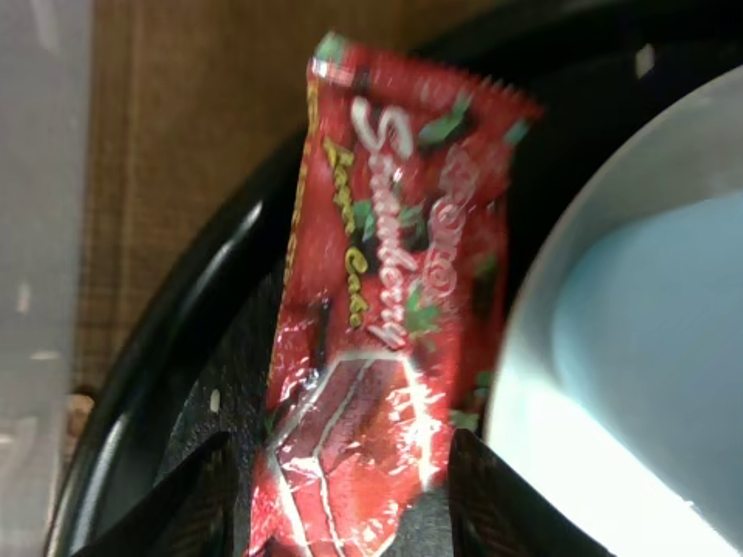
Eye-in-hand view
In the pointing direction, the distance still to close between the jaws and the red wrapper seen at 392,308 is 25 millimetres.
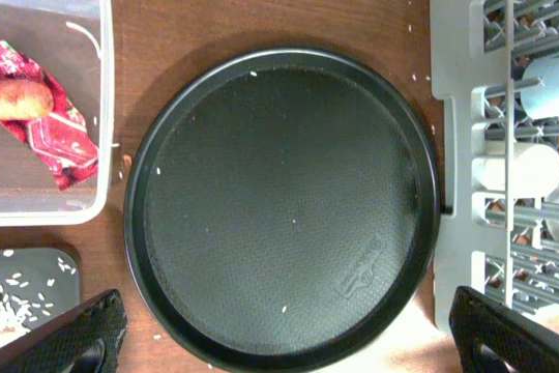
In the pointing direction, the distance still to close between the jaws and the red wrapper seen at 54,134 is 212 millimetres.
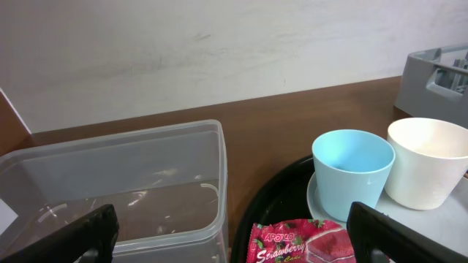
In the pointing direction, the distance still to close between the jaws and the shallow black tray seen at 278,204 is 161 millimetres.
